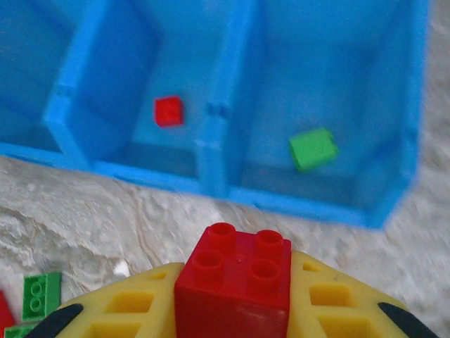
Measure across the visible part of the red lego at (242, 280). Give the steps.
Real size: about 3.0 cm
Edge pixels: (177, 280), (290, 280)
Size in the image = 290 - 177 = 113 px
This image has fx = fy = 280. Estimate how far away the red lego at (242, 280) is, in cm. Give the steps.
Depth = focal length * real size / size in the image = 280 * 3.0 / 113 = 7.4 cm
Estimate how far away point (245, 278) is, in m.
0.072
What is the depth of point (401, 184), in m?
0.194
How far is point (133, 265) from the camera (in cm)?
32.3
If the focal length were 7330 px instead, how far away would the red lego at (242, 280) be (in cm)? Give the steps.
Depth = focal length * real size / size in the image = 7330 * 3.0 / 113 = 194.6 cm
